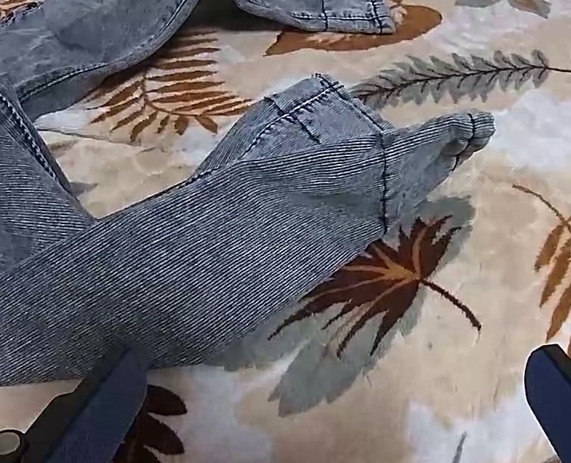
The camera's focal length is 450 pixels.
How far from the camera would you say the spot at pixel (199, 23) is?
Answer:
Depth: 0.392 m.
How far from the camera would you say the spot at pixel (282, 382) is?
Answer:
Depth: 0.202 m.
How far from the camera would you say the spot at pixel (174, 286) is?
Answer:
Depth: 0.195 m.
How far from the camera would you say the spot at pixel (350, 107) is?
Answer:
Depth: 0.291 m.
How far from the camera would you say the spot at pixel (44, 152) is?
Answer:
Depth: 0.223 m.
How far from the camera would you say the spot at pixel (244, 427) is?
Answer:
Depth: 0.191 m.
